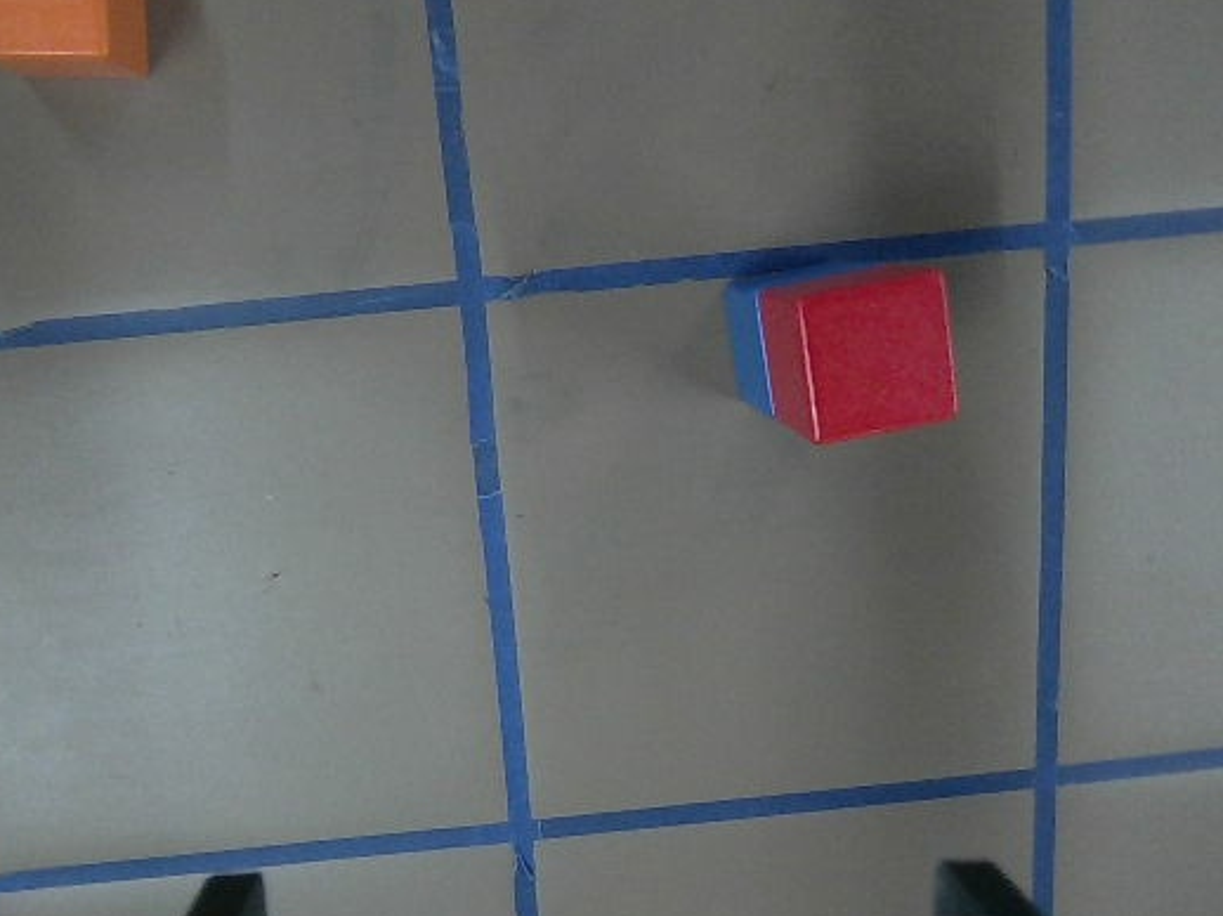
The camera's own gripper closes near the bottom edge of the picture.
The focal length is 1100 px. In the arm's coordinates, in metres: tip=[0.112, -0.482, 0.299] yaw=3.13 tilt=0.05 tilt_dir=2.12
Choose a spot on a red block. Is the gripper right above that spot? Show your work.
Red block: at (855, 341)
Spot straight below the gripper: (521, 521)
Error right in the image ≈ 0.105 m
Error up in the image ≈ 0.074 m
Image right, in the arm's axes = (cos(yaw), sin(yaw)) = (cos(3.13), sin(3.13)) = (-1.000, 0.012)
Image up, in the arm's axes = (-sin(yaw), cos(yaw)) = (-0.012, -1.000)
Move = error right · image right + error up · image up = 0.105 · (-1.000, 0.012) + 0.074 · (-0.012, -1.000) = (-0.106, -0.073) m
Target = tip + move = (0.112, -0.482) + (-0.106, -0.073) = (0.006, -0.555) m
Length of the move = √((-0.106)² + (-0.073)²) = 0.129 m
Lined up (within 0.02 m)? 0.129 ≥ 0.02, so no
